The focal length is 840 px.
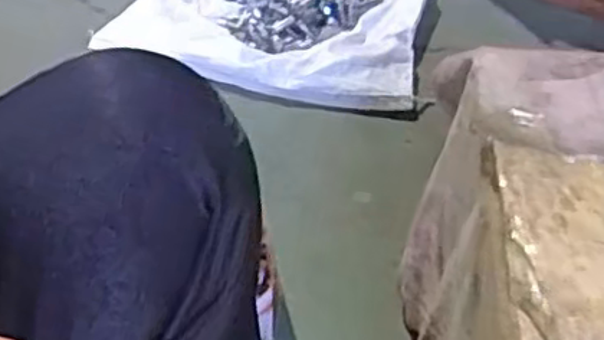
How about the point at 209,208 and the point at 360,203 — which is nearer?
the point at 209,208

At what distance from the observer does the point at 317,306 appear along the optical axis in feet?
2.671

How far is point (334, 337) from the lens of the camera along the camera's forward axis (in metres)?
0.789

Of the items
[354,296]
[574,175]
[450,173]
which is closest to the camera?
[574,175]

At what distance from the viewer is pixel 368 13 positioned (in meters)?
1.074

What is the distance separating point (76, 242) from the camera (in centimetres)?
32.9

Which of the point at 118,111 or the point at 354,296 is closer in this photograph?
the point at 118,111

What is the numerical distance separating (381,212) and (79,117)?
0.569m

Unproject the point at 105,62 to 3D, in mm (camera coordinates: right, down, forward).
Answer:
(-88, -48, 366)

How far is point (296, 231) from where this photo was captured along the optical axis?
0.871 metres

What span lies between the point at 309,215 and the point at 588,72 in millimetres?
380

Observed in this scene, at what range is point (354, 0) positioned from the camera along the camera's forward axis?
3.590ft

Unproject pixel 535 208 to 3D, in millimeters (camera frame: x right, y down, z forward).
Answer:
(118, 19, 459)

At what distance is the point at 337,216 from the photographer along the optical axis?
0.882 meters

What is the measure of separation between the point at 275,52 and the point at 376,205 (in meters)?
0.249

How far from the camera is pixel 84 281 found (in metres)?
0.333

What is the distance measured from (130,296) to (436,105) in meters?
0.724

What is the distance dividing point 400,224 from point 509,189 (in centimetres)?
41.0

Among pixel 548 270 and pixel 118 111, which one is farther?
pixel 548 270

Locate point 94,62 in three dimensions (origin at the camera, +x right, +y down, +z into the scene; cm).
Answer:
(-9.3, -4.8, 36.5)

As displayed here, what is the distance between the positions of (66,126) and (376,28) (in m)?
0.750

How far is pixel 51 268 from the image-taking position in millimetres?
329

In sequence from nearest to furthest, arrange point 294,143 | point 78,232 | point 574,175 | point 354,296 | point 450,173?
point 78,232
point 574,175
point 450,173
point 354,296
point 294,143
